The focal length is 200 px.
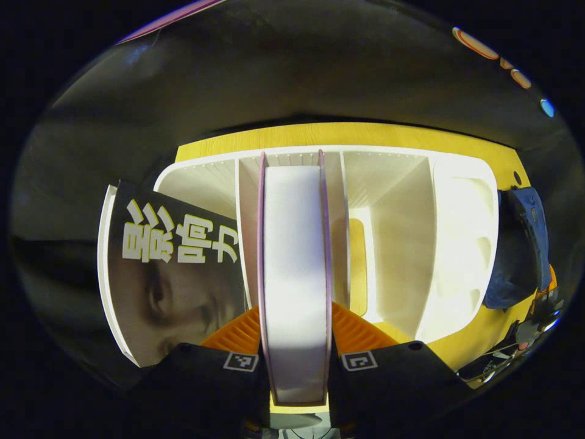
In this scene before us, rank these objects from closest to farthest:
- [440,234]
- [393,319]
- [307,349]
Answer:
[307,349] < [440,234] < [393,319]

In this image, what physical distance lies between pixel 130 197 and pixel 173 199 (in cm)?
4.0

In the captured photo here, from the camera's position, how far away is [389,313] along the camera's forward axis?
0.766 feet

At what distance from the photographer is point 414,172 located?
0.167 metres

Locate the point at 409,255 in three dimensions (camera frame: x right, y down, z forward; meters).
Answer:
(0.132, 0.046, 0.188)

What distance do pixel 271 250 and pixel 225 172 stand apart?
10.2 cm

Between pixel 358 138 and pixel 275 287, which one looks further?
pixel 358 138

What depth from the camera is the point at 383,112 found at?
0.298 meters

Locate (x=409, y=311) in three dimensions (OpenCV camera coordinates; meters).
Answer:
(0.136, 0.122, 0.174)

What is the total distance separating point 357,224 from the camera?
0.307 meters

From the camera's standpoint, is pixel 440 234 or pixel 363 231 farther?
pixel 363 231

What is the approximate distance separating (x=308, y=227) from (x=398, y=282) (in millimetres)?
191

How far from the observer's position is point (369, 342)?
0.076 metres

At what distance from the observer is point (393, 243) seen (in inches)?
9.36

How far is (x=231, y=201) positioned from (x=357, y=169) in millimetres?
154

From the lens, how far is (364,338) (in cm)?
8.1

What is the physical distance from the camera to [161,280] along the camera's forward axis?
0.110 metres

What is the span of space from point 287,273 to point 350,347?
0.057m

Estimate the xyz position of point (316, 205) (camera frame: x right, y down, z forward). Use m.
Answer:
(0.014, -0.009, 0.110)

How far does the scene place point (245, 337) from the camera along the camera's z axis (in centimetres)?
8.8

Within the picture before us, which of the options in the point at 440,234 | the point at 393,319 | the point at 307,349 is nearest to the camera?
the point at 307,349

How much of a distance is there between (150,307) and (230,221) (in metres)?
0.134

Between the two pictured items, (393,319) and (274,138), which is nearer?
(393,319)
